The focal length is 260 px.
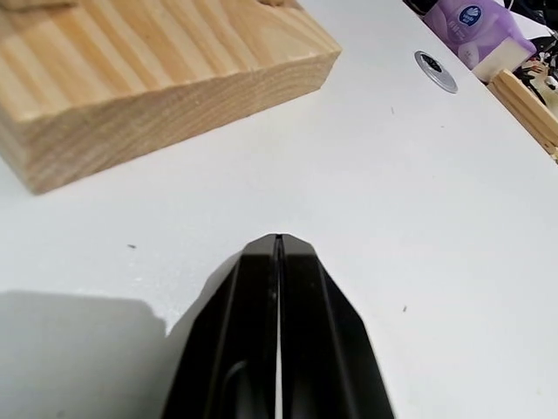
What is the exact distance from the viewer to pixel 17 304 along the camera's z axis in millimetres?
65

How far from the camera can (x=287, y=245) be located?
0.10 meters

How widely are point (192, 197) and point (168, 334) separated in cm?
5.1

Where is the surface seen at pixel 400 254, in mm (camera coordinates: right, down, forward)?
(64, 16, 140)

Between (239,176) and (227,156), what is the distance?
1.1 cm

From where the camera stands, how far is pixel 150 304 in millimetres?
83

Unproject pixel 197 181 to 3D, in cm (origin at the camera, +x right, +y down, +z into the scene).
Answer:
(-3.4, -1.8, 11.0)

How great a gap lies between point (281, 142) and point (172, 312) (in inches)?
3.85

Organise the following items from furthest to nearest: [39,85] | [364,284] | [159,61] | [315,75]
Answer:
[315,75] → [364,284] → [159,61] → [39,85]

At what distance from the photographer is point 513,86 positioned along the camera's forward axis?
1.248ft

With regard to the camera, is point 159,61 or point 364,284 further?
point 364,284

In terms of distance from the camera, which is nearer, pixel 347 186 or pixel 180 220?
pixel 180 220

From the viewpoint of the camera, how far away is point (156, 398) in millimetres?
69

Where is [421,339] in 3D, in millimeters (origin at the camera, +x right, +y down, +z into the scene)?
(64, 52, 120)

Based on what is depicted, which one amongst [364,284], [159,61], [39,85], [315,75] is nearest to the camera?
[39,85]

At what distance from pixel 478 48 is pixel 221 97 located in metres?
0.43

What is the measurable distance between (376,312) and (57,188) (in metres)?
0.13

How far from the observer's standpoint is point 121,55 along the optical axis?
0.274ft

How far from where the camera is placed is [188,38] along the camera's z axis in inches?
3.97

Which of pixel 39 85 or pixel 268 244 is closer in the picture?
pixel 39 85

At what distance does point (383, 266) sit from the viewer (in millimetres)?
131

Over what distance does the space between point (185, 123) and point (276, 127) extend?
0.179 feet

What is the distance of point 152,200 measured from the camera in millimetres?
98
